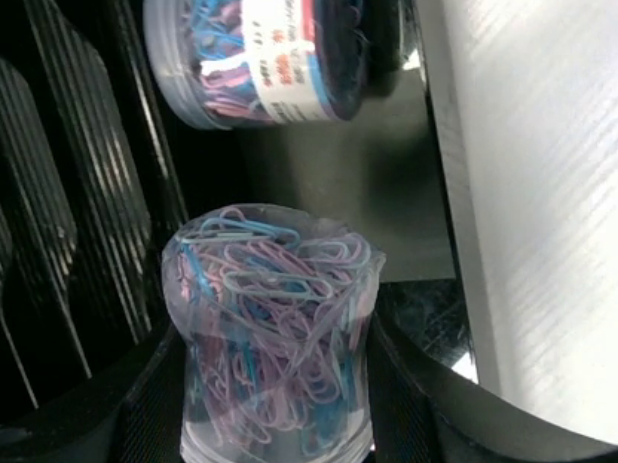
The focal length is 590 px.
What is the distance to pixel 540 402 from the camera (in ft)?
0.76

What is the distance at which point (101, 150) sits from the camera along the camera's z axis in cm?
25.0

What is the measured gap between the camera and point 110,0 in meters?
0.23

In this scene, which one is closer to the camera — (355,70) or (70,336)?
(355,70)

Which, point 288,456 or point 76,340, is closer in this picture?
point 288,456

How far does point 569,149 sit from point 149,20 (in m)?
0.14

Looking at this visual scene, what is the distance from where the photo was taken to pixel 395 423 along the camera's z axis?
108 millimetres

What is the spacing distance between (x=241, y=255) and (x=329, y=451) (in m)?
0.05

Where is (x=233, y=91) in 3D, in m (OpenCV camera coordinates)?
(-0.022, -0.041, 0.171)

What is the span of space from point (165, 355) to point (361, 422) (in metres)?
0.06

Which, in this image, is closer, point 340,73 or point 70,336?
point 340,73

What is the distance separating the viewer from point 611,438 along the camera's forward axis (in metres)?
0.23

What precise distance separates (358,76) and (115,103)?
11.3 cm

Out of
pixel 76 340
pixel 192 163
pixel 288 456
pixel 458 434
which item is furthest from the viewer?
pixel 76 340

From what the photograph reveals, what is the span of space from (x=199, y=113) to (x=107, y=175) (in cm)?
8.9

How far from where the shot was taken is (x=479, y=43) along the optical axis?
19.9 cm

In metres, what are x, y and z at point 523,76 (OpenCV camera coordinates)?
(0.071, -0.052, 0.197)

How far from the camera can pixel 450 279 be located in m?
0.22

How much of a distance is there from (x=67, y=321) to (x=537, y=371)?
207 millimetres

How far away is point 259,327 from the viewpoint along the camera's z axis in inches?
5.25

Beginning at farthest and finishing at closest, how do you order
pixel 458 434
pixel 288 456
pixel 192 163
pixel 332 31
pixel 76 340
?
1. pixel 76 340
2. pixel 192 163
3. pixel 332 31
4. pixel 288 456
5. pixel 458 434

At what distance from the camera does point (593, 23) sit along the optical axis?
0.19 meters

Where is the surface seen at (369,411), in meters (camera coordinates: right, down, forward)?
(0.015, 0.044, 0.143)
